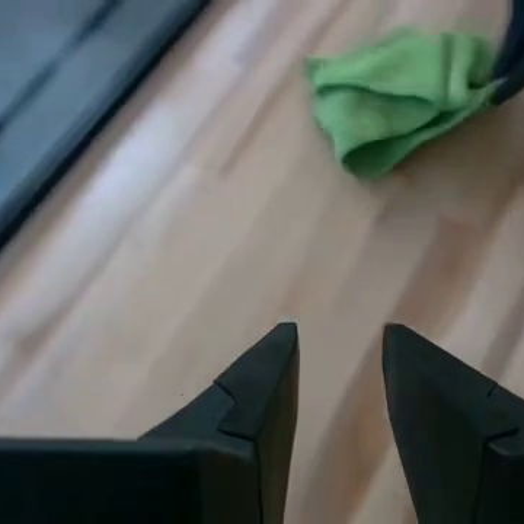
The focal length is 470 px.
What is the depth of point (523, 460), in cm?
5.2
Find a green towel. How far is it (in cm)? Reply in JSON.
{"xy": [402, 88], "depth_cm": 35.5}
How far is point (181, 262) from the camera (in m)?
0.385
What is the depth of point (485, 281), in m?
0.342
